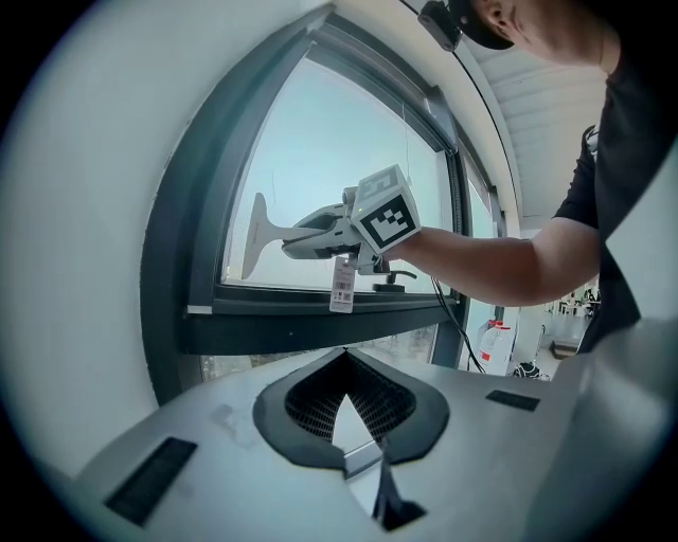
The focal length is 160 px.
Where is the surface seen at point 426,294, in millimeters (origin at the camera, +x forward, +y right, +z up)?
(510, 286, -82)

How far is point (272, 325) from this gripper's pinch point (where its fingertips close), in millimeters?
177

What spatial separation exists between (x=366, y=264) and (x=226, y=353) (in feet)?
0.822

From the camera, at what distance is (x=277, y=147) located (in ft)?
0.936

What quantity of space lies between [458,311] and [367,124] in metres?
0.823

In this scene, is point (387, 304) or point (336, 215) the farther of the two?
point (387, 304)

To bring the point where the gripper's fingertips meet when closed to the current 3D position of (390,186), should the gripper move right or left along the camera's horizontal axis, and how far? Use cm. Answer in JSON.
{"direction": "right", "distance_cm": 4.2}

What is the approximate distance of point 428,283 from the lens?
0.569 meters

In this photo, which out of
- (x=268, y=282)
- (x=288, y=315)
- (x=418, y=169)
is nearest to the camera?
(x=288, y=315)

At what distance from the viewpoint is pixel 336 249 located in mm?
228

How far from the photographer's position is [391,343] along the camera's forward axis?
1.650 feet

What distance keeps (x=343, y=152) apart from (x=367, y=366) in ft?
1.554

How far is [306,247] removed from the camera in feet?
0.738

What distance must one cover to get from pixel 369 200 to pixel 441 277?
17.8 centimetres

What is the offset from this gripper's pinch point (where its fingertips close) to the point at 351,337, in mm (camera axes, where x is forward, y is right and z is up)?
(215, 10, -88)

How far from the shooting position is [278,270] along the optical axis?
0.992 ft

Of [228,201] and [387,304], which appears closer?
[228,201]

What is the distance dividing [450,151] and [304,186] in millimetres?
822

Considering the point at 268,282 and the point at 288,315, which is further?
the point at 268,282

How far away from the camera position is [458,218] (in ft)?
2.036

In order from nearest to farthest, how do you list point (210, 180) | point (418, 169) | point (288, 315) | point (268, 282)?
1. point (210, 180)
2. point (288, 315)
3. point (268, 282)
4. point (418, 169)

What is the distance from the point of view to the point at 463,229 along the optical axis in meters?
0.621

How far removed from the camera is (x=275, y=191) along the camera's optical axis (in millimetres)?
293

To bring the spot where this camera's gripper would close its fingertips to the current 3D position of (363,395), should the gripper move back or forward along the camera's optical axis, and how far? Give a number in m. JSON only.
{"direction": "back", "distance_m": 0.025}

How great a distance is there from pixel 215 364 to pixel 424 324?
57.7 cm

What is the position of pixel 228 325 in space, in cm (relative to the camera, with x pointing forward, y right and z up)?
(19.8, -16.7, -8.0)

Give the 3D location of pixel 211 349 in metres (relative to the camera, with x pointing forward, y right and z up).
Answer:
(0.183, -0.194, -0.117)
